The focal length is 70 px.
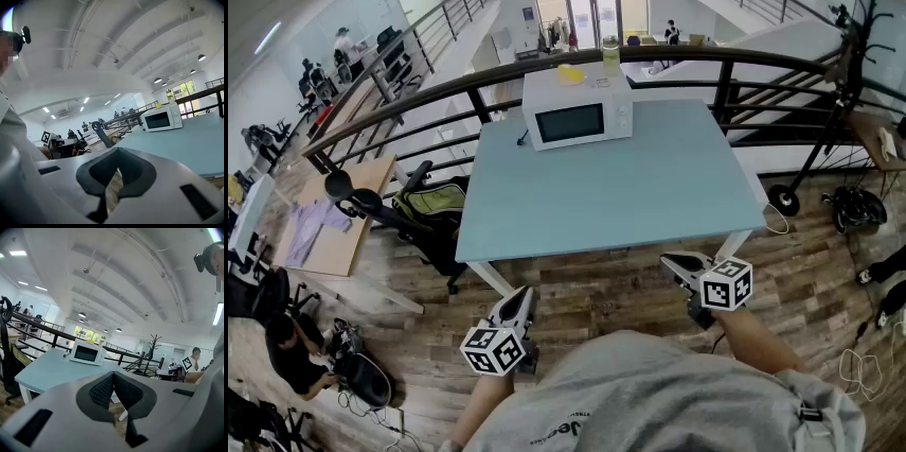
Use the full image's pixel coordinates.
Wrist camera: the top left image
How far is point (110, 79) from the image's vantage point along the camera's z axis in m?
3.233

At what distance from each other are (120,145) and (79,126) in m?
6.463

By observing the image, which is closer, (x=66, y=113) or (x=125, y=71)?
(x=125, y=71)

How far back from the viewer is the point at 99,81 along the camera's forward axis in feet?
9.404

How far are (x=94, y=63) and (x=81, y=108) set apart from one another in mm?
4244

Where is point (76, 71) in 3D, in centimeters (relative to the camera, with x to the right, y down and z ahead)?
(-147.7, -163.7, 234.4)

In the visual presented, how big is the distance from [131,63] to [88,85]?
118.45 inches

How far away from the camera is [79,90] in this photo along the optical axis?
89.47 inches

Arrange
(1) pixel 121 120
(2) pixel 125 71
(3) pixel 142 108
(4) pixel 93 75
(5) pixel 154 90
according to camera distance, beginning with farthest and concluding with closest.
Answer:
1. (5) pixel 154 90
2. (3) pixel 142 108
3. (2) pixel 125 71
4. (4) pixel 93 75
5. (1) pixel 121 120

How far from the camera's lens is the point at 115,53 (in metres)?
2.491

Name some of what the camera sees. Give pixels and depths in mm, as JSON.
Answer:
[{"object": "microwave", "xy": [162, 119], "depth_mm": 584}]

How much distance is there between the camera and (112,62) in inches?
117.66

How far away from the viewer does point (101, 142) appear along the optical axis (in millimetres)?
1435

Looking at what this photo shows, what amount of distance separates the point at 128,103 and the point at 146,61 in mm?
3504

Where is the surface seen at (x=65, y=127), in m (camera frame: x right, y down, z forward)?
(-4.367, 1.399, 5.523)

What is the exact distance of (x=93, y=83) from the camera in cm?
266.8

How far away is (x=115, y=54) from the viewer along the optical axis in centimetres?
257.2

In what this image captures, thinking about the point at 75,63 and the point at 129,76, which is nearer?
the point at 75,63
